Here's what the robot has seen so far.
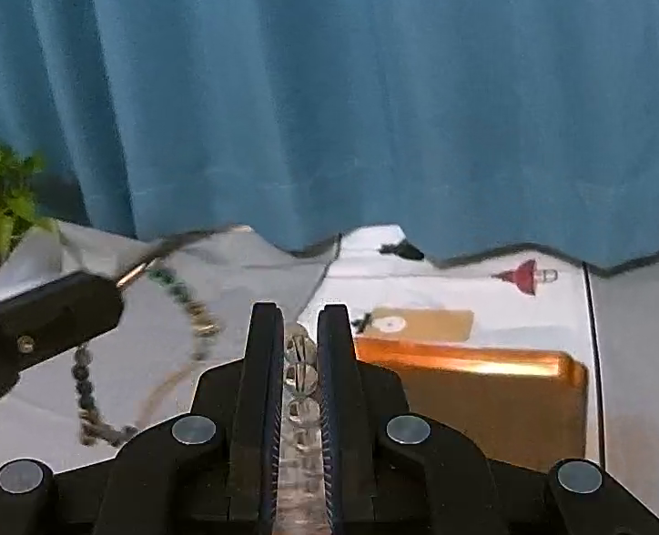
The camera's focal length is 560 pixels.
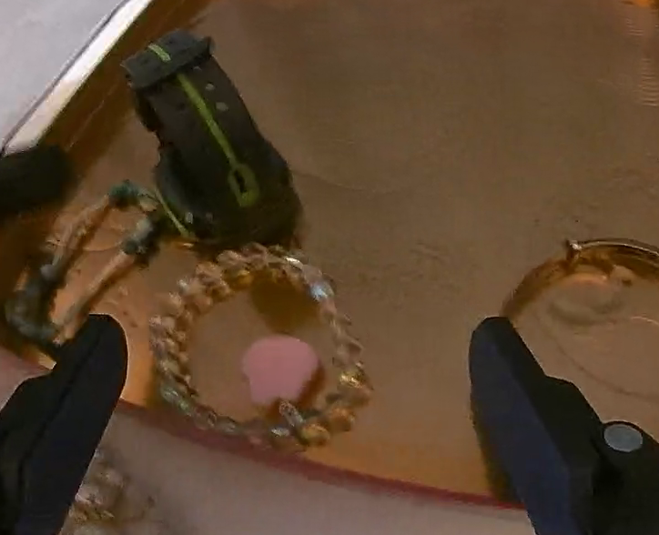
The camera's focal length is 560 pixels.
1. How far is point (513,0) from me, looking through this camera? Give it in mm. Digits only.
225
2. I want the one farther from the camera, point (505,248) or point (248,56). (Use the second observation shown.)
point (248,56)
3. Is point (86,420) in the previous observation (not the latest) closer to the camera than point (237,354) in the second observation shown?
no
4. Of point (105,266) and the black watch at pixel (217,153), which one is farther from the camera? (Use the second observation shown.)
point (105,266)
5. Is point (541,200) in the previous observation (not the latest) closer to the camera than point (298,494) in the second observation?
no
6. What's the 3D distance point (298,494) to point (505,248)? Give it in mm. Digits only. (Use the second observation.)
87
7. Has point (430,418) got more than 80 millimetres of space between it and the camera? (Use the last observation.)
yes
